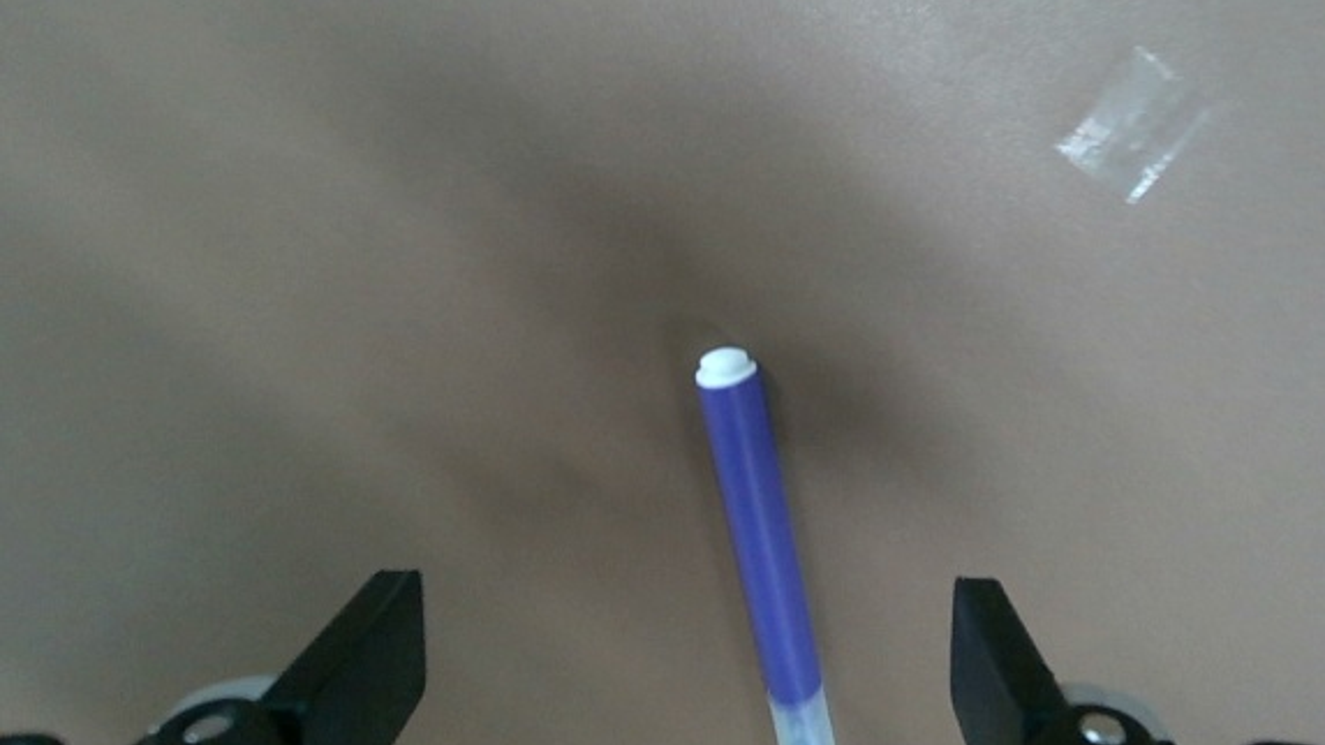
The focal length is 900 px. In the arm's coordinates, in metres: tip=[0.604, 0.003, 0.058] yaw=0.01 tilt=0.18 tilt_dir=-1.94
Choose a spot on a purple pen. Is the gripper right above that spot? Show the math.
Purple pen: at (731, 392)
Where the gripper would land: (722, 443)
Gap right in the image ≈ 0.003 m
Gap up in the image ≈ 0.015 m
Image right, in the arm's axes = (cos(yaw), sin(yaw)) = (cos(0.01), sin(0.01)) = (1.000, 0.010)
Image up, in the arm's axes = (-sin(yaw), cos(yaw)) = (-0.010, 1.000)
Move = gap right × image right + gap up × image up = 0.003 × (1.000, 0.010) + 0.015 × (-0.010, 1.000) = (0.003, 0.015) m
Goal = tip + move = (0.604, 0.003) + (0.003, 0.015) = (0.607, 0.018) m
Distance to move = √(0.003² + 0.015²) = 0.015 m
Lined up (within 0.02 m)? 0.015 < 0.02, so yes
